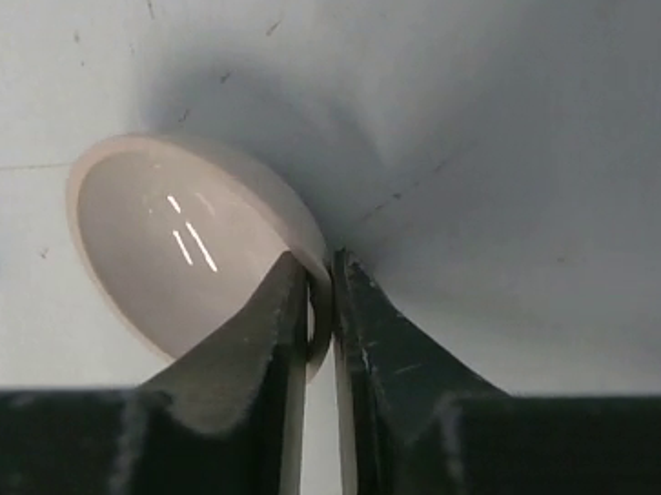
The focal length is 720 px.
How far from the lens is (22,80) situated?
0.611 ft

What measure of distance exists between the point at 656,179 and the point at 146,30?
109 millimetres

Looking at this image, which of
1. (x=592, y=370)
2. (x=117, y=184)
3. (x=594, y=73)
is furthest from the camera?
(x=117, y=184)

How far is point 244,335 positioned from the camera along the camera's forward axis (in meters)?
0.098

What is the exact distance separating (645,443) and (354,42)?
108mm

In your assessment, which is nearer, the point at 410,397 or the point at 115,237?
the point at 410,397

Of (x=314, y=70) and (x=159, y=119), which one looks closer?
(x=314, y=70)

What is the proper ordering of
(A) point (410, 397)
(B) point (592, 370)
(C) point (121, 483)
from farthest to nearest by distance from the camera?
(B) point (592, 370), (A) point (410, 397), (C) point (121, 483)

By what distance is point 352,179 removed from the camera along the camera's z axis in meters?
0.144

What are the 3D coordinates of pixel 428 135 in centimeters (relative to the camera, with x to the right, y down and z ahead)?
(1.8, -2.1, 13.0)

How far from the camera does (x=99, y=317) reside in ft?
0.708

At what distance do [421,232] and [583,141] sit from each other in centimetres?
3.7

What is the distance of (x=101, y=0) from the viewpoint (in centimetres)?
15.9

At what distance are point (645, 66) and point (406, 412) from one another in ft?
0.226

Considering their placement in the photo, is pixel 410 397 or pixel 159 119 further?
pixel 159 119

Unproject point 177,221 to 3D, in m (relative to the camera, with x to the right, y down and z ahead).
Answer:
(-0.035, -0.006, 0.163)

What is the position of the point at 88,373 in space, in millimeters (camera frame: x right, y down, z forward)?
(-78, 40, 233)

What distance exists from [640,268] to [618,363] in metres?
0.020

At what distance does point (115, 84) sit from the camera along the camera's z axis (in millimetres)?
168

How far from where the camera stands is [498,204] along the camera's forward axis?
0.129 metres

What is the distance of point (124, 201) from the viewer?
159mm

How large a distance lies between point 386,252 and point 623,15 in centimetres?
6.5

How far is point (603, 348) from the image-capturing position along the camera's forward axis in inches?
5.16
